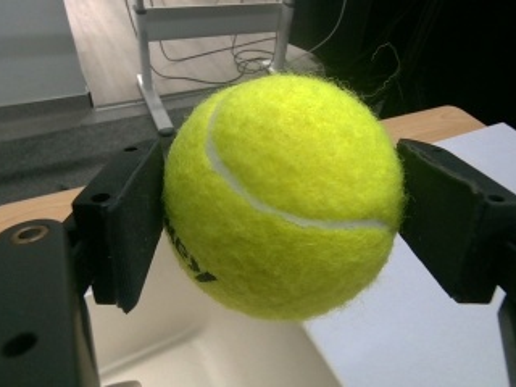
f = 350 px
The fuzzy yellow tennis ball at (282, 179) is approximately 5.2 cm in width.
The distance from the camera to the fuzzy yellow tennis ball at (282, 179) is 6.3 cm.
